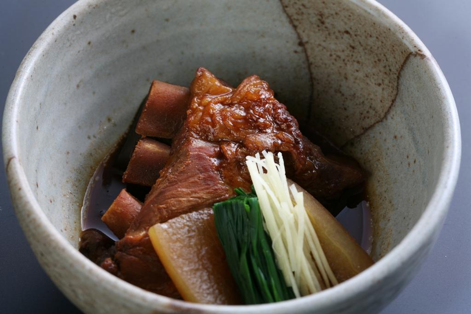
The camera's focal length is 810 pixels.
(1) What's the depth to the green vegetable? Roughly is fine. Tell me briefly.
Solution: Its depth is about 235 mm.
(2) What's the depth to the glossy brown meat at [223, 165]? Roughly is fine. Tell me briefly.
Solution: Its depth is about 256 mm.
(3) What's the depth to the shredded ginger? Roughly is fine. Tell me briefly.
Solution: Its depth is about 234 mm.
